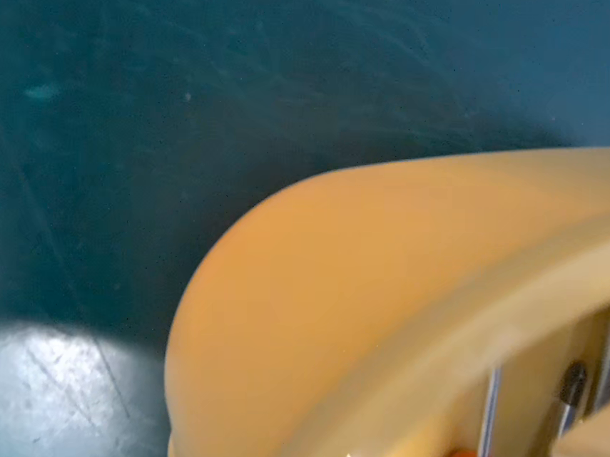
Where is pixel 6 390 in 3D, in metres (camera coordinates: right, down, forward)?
(-0.068, 0.035, 0.100)

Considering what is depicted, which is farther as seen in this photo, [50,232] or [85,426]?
[85,426]

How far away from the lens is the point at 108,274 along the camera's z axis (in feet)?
0.324

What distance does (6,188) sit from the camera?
83 millimetres

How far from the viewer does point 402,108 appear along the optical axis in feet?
0.367

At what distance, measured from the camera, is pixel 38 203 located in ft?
0.283

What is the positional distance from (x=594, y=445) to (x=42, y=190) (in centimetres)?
11.2

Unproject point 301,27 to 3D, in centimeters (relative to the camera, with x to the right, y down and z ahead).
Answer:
(-0.1, -3.8, 9.5)

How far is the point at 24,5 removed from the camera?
0.236 feet

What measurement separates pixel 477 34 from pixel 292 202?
53 millimetres

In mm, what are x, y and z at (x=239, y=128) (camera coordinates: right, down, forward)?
(-14, -20, 98)

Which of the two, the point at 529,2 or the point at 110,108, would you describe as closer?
the point at 110,108

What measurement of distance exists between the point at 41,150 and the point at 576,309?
3.37 inches

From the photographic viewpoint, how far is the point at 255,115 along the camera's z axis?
0.098 m

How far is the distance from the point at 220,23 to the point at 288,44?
1.5cm

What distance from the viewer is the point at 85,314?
0.329 feet

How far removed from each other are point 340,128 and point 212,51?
33 mm

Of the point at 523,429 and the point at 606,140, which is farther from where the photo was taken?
the point at 523,429

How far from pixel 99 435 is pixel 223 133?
7.7 cm

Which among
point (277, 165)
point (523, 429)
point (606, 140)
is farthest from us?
point (523, 429)

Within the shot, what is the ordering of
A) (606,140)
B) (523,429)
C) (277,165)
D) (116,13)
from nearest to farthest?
1. (116,13)
2. (277,165)
3. (606,140)
4. (523,429)

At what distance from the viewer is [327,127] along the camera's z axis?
10.6 cm

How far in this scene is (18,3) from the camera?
0.071 metres
